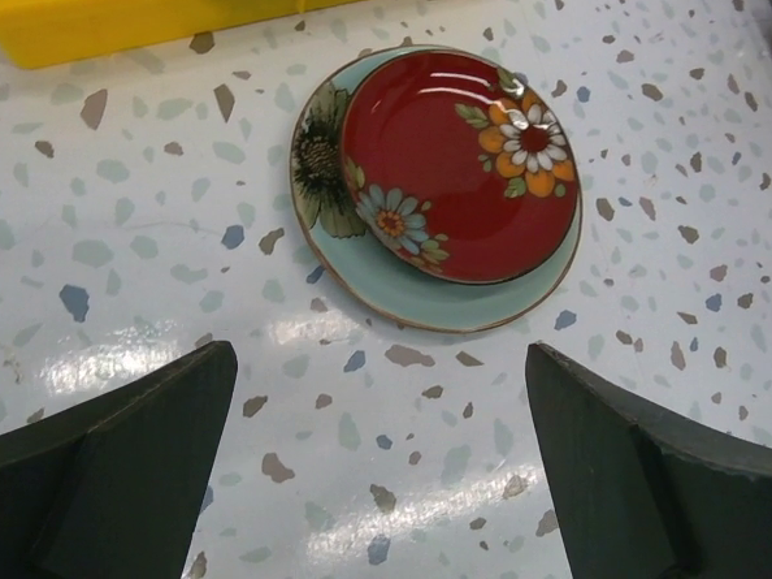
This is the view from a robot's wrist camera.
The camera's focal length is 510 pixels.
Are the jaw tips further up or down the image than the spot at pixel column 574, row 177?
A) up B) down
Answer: B)
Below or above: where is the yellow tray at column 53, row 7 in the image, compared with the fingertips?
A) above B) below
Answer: A)
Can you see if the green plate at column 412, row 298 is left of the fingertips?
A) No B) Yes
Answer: A)
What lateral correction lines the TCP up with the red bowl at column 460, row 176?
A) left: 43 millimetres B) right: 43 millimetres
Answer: B)
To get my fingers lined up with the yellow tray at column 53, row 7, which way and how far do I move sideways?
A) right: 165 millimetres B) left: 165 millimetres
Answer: B)
